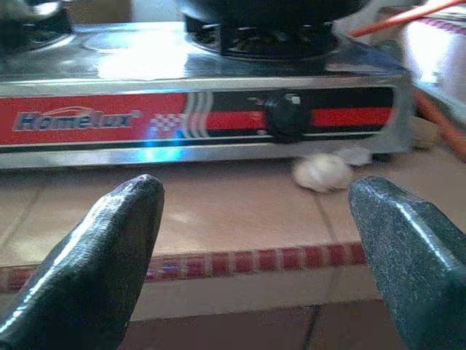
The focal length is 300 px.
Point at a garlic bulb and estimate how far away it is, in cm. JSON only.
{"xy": [321, 173], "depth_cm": 28.4}
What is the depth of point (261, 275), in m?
0.240
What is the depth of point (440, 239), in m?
0.063
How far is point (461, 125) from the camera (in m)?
0.394
